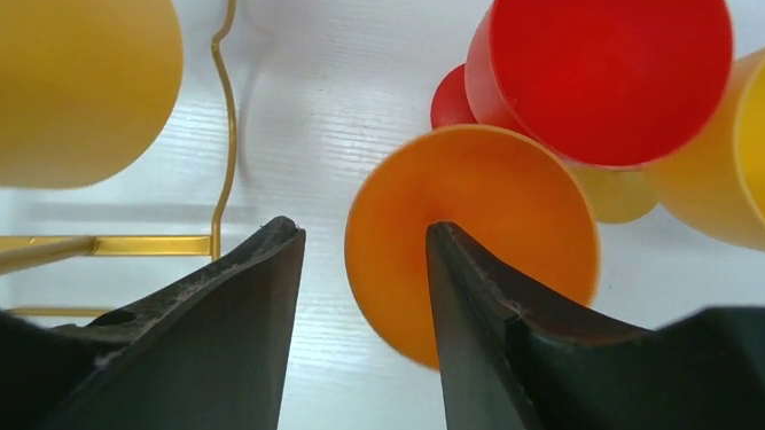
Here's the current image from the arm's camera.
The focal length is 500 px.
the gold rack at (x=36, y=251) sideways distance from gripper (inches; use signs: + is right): -6
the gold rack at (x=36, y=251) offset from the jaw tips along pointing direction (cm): 4
